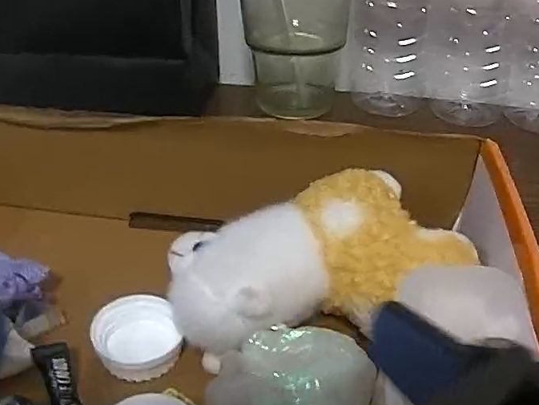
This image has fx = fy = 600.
### In a y-up frame laid over the photo, is the y component of the offset vector from the white cap seen at (x=137, y=338) toward the plush toy positive or negative? Answer in JSON.
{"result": "positive"}

### To shift a digital zoom from framing the white cap seen at (x=137, y=338) to framing the shimmering pouch, which horizontal direction must the view pan in the image, left or right? Answer in JSON.
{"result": "right"}

### Which of the white cap seen at (x=137, y=338) or the plush toy would a wiper moving downward from the image's top border reach sooner? Answer in JSON.
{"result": "the plush toy"}

### Sweeping your gaze from the left side of the picture, which of the white cap seen at (x=137, y=338) or the shimmering pouch would you notice later? Answer in JSON.
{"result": "the shimmering pouch"}

